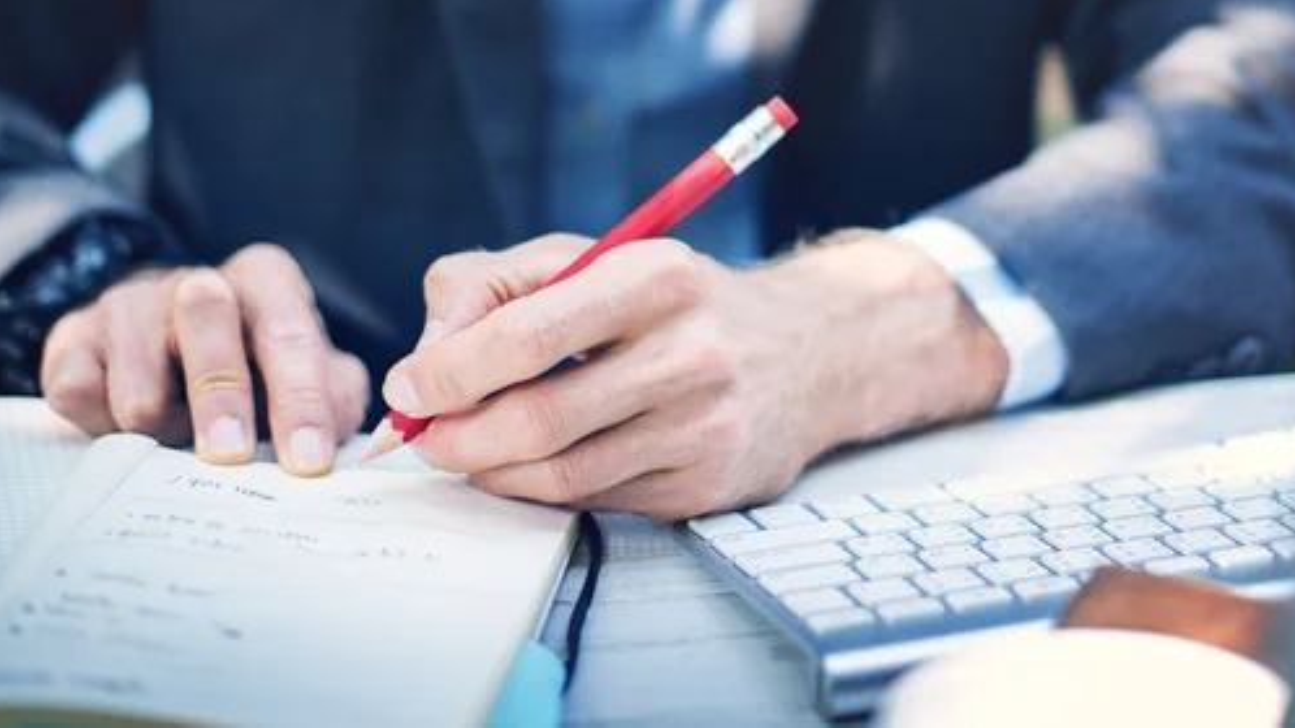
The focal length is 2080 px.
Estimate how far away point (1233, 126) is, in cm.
82.6
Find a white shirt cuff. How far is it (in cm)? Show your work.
Pixel: (997, 308)
Opposite edges: (929, 217), (1054, 391)
Size in pixels = √((1054 - 929)² + (391 - 217)²) = 214 px
Real size ≈ 7.6 cm
Distance from the camera = focal length · real size / size in pixels = 2080 · 7.6 / 214 = 73.9 cm
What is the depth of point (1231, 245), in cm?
79.3
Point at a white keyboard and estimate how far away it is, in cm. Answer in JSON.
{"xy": [1015, 549], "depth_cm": 57.1}
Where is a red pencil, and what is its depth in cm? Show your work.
Pixel: (643, 224)
Opposite edges: (357, 464), (789, 110)
Size in pixels = √((789 - 357)² + (464 - 110)²) = 559 px
Real size ≈ 17.0 cm
Distance from the camera = focal length · real size / size in pixels = 2080 · 17.0 / 559 = 63.3 cm
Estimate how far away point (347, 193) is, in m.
0.98
